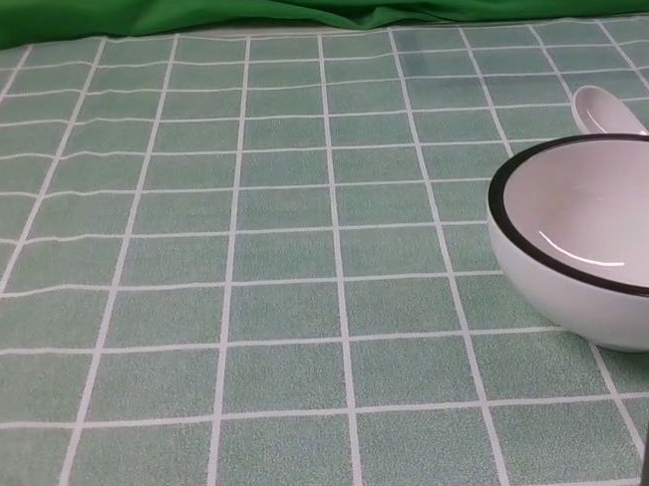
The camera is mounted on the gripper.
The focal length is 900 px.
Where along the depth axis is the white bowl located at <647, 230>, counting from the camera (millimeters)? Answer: 358 mm.
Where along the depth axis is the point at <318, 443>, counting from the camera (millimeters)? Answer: 309 mm.
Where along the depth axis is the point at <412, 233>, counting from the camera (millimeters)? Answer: 413 mm.
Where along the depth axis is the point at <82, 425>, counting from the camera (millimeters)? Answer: 321 mm.
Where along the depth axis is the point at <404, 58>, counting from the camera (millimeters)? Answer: 578 mm.
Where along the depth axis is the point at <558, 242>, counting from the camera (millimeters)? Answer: 349 mm.
